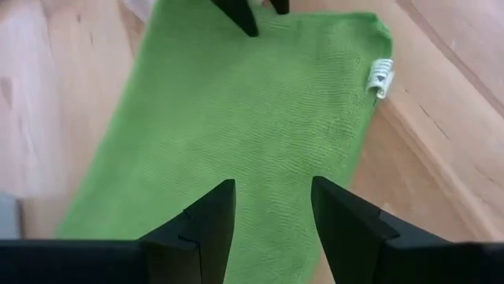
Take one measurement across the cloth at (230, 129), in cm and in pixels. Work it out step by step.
Real span ~ 19.5 cm
Opposite edges: (122, 94), (354, 170)
Span in pixels = sqrt((354 - 122)**2 + (170 - 94)**2) = 244 px
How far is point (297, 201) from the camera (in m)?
0.16
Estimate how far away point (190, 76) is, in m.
0.21
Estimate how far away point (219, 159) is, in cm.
18.2
